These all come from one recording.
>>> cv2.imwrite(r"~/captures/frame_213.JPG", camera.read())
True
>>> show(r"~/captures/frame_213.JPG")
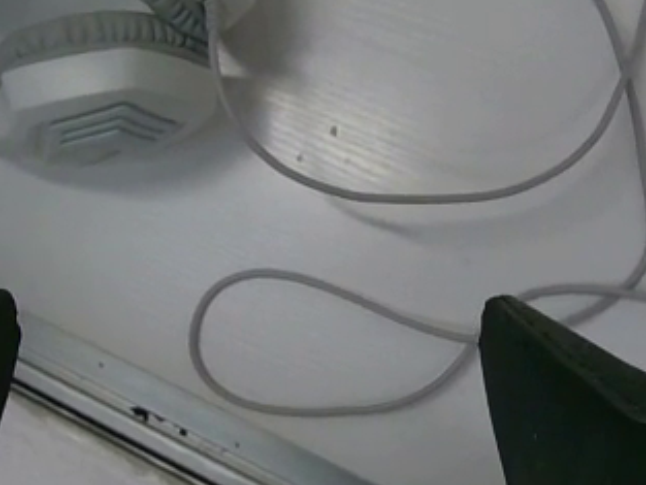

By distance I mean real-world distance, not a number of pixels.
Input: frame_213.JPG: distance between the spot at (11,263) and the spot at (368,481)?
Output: 9.1 in
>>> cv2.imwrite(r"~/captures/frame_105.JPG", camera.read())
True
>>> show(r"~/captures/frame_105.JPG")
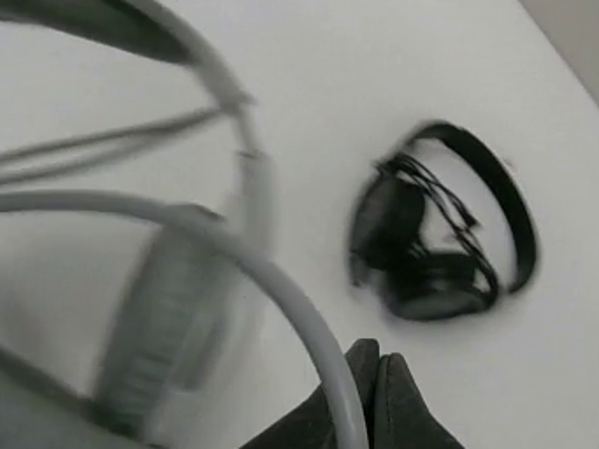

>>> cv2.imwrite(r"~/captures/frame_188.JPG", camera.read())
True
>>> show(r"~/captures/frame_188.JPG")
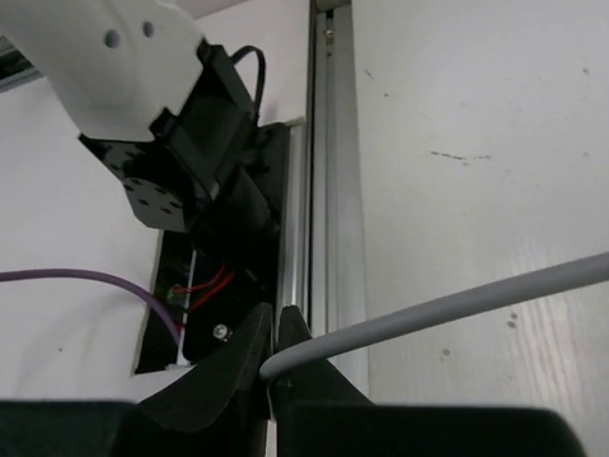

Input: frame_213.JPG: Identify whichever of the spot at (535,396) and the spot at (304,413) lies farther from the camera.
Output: the spot at (304,413)
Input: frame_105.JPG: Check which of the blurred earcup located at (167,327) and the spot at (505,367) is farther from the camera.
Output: the spot at (505,367)
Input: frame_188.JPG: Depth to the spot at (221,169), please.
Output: 11.0 in
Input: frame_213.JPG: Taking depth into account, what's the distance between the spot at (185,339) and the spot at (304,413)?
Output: 2.9 in
